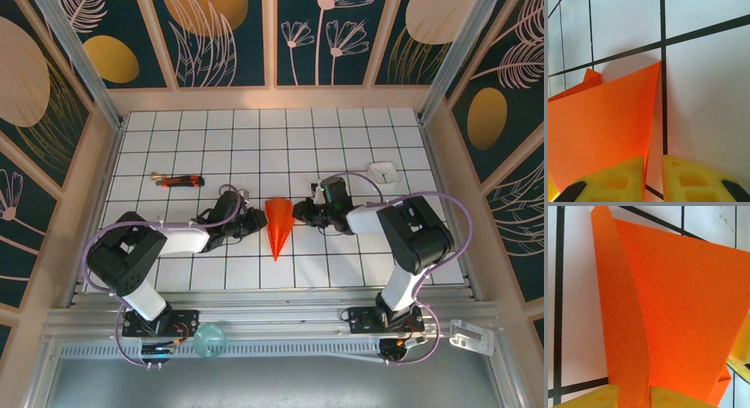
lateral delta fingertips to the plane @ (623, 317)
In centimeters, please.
My estimate is 0.5 centimeters left.
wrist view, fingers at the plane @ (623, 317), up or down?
In the picture, up.
